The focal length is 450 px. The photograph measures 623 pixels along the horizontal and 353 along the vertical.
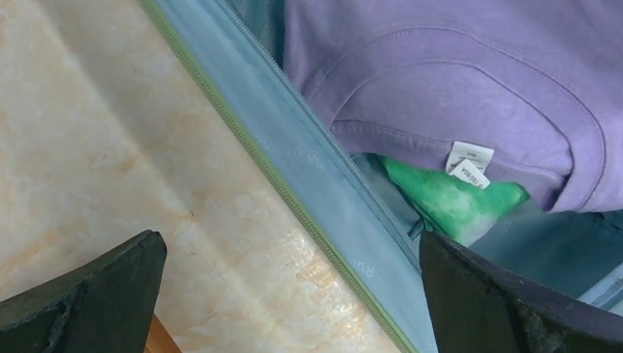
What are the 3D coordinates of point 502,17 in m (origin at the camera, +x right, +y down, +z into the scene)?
(0.118, -0.099, 0.284)

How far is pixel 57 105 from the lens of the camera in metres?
0.321

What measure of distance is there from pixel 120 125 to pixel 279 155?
0.504 ft

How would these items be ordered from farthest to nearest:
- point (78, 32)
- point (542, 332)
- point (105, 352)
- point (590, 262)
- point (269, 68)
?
1. point (590, 262)
2. point (78, 32)
3. point (269, 68)
4. point (105, 352)
5. point (542, 332)

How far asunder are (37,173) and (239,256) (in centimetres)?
16.1

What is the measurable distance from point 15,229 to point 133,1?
19.0 cm

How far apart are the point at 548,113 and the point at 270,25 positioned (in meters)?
0.198

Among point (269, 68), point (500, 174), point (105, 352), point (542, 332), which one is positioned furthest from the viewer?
point (500, 174)

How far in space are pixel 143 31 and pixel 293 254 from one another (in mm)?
203

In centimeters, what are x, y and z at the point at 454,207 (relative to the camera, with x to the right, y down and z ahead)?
(10.1, 2.2, 32.3)

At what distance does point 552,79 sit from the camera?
10.84 inches

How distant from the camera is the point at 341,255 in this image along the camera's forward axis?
0.242 m

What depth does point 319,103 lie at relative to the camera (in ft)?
1.001

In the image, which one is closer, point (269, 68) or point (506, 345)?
point (506, 345)

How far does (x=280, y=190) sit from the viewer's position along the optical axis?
0.748ft

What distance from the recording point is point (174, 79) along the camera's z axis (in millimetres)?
334

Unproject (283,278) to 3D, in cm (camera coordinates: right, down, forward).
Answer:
(-2.2, 8.0, 35.1)

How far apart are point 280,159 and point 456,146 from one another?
0.114 meters

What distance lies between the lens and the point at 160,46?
13.05 inches

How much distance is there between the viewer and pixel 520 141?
0.907ft

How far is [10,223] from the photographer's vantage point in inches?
12.48

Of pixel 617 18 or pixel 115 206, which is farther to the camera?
pixel 115 206

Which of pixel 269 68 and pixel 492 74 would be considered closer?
pixel 269 68
